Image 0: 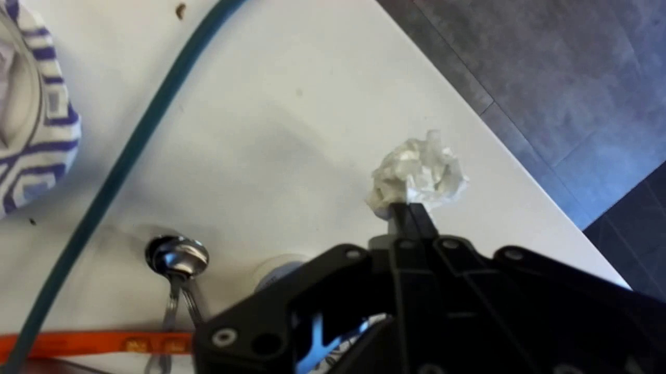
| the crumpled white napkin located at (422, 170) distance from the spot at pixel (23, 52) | 20.0cm |
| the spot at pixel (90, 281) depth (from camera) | 27.2cm |
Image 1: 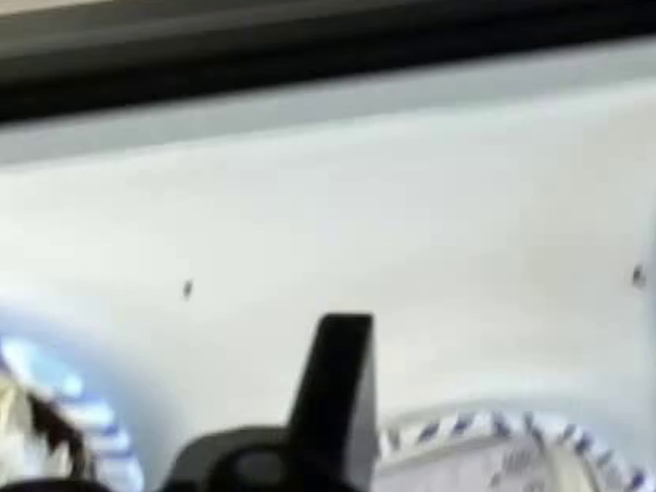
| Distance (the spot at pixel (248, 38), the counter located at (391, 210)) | 7.6cm |
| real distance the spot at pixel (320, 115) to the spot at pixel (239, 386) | 11.2cm |
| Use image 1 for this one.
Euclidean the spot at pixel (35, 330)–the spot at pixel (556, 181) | 18.9cm |
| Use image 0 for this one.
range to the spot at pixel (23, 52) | 18.7cm |
